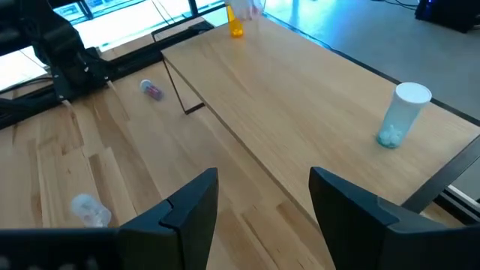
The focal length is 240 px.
- Move the end effector until it points at the bottle near 235,25 — how far in each direction, sideways and vertical (centimeters)? Round it. Tell me briefly.
- Move 3cm left and 8cm up to align with the bottle near 235,25.
- Along the line the hand is pointing, how far ahead of the fingertips does the bottle near 235,25 lie (centimeters)? Round it. Tell me briefly.
- The bottle near 235,25 is 34cm ahead.
